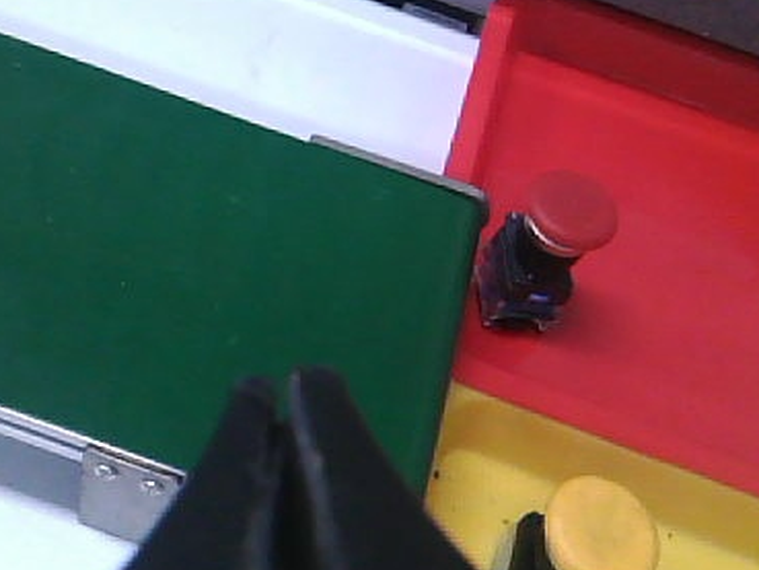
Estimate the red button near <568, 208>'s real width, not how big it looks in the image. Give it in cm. about 3.5 cm
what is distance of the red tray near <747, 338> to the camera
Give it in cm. about 48.0 cm
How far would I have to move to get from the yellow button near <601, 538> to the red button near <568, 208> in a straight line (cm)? about 12.9 cm
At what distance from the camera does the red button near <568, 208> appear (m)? about 0.405 m
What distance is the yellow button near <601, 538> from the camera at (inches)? about 13.0 in
